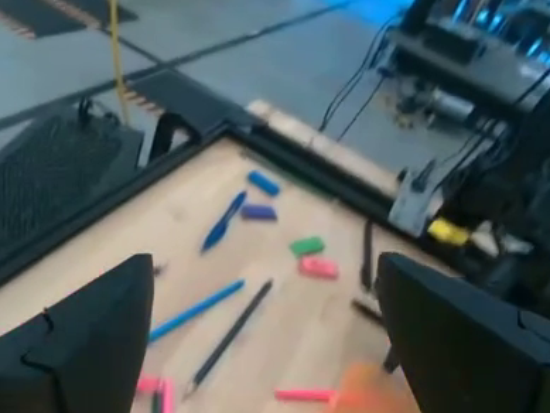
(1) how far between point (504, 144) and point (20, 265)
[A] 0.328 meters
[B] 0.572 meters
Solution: B
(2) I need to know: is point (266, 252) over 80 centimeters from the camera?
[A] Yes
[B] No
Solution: B
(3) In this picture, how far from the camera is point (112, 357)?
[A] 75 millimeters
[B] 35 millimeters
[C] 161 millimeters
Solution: A
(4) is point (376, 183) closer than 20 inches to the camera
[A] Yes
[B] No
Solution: B
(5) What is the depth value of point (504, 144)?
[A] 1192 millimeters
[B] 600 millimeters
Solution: B
